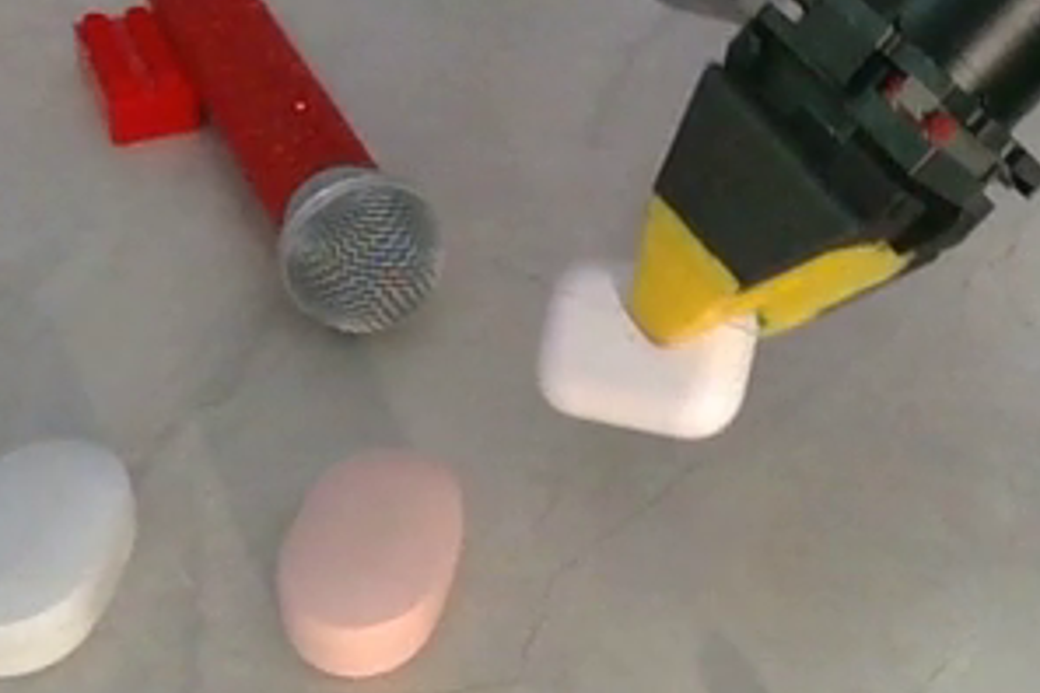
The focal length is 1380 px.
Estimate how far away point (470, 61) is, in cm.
58.7
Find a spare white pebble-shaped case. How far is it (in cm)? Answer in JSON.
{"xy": [29, 554], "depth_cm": 32.5}
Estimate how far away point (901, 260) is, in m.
0.356
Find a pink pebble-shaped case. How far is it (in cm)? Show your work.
Location: (372, 561)
Edge pixels: (371, 453), (371, 677)
Apparent size = 677 - 453 = 224 px
True size ≈ 5.7 cm
Distance = focal length * true size / apparent size = 1380 * 5.7 / 224 = 35.1 cm
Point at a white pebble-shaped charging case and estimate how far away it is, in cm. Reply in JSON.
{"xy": [639, 358], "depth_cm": 36.8}
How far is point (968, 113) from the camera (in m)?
0.314
